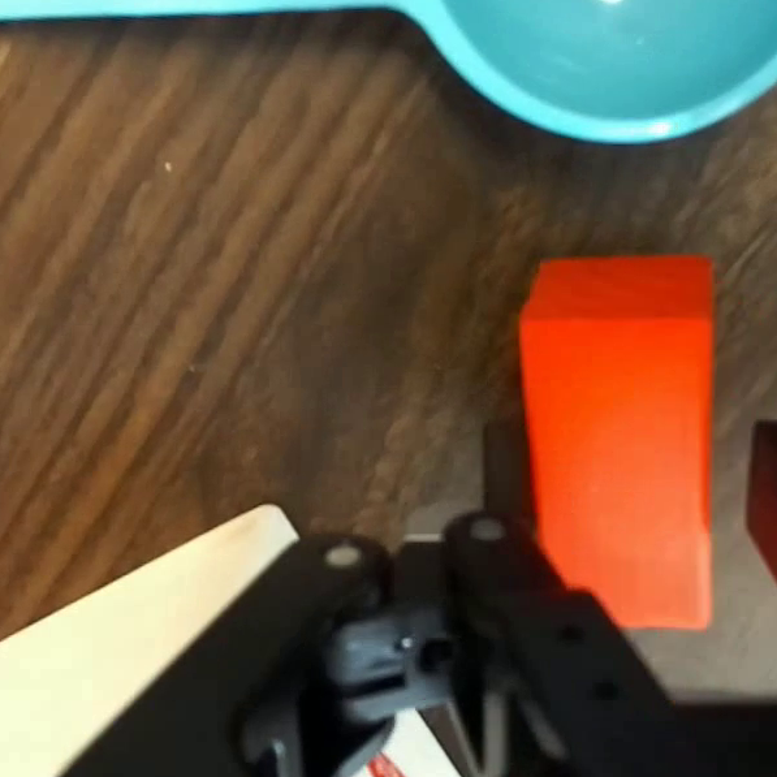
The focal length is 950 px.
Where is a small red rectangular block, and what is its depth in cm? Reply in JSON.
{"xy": [618, 448], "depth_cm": 15.1}
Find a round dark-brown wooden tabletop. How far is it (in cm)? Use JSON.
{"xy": [65, 319], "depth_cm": 17.4}
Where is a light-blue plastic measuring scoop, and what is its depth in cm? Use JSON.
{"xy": [638, 4], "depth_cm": 14.2}
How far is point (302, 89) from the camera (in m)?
0.16
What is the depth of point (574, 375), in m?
0.15
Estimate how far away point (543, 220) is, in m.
0.17
